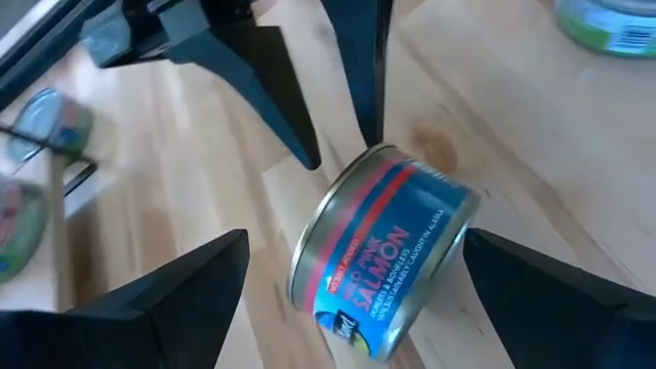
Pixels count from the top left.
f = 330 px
Which sits in front relative to the camera, the blue-and-red salmon tin near (387, 246) or the surface at (283, 67)?
The blue-and-red salmon tin near (387, 246)
Pick the farther one: the surface at (258, 269) or the surface at (197, 343).
The surface at (258, 269)
Give the 3D distance separating the blue-and-red salmon tin near (387, 246) and the surface at (258, 269).
About 5.3 inches
what is distance of the surface at (55, 109) to the camera
About 13.0 inches
I need to know which is nearer the camera, the surface at (281, 209) or the surface at (414, 213).
The surface at (414, 213)
